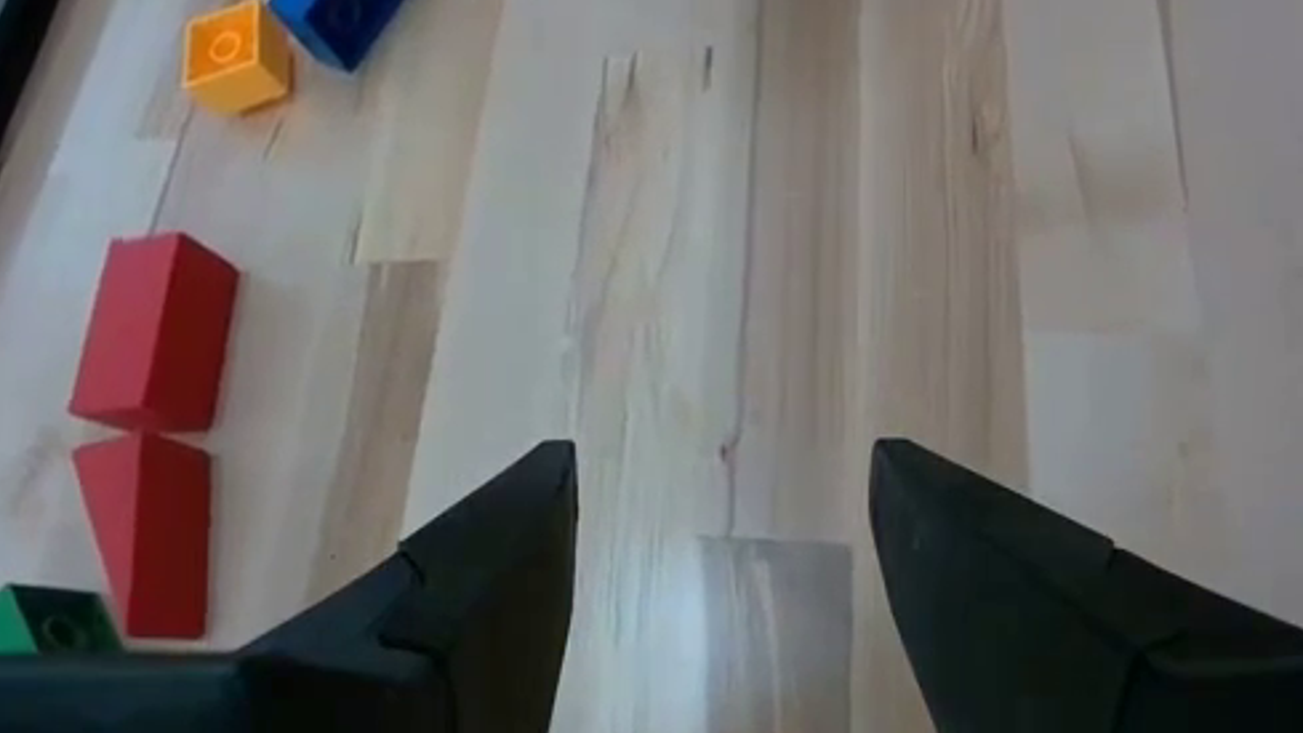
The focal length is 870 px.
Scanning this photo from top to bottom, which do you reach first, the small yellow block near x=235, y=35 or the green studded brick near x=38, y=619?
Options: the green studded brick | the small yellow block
the small yellow block
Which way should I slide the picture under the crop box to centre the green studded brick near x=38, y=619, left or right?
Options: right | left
right
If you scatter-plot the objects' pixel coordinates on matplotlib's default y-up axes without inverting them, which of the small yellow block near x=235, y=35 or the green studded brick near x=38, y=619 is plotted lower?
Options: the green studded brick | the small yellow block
the small yellow block
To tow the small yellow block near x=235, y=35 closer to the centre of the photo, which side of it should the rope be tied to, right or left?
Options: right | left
right
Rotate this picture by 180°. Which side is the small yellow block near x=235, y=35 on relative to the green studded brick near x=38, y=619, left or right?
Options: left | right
left
